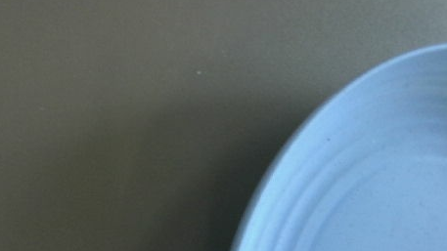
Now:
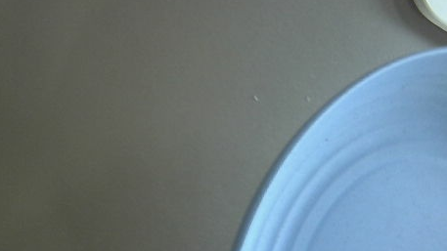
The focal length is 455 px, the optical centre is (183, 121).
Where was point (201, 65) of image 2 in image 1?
out of view
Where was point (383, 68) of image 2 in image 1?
moved
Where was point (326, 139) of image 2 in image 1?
moved
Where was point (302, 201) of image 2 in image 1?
moved
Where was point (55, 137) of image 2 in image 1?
out of view
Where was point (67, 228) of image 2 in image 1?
out of view
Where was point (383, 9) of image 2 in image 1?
out of view
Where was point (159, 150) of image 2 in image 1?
out of view
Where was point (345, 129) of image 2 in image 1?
moved
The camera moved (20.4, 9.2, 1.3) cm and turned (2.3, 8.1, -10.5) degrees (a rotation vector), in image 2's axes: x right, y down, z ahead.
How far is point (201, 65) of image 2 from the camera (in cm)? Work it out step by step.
Same point in image 1: out of view, so can't triangulate
Estimated depth ≈ 26.1 cm
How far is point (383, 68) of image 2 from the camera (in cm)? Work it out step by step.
Same point in image 1: it moved, so can't triangulate
Estimated depth ≈ 17.9 cm
